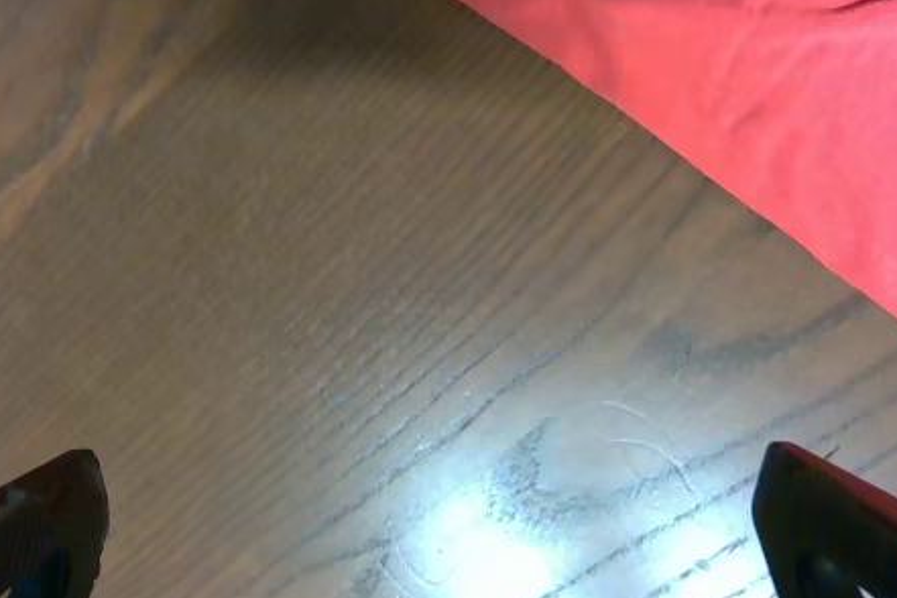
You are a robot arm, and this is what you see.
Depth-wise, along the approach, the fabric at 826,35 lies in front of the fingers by 151 millimeters.
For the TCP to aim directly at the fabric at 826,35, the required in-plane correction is 128 millimeters right and 49 millimeters up.
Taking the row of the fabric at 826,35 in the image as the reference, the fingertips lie below it.
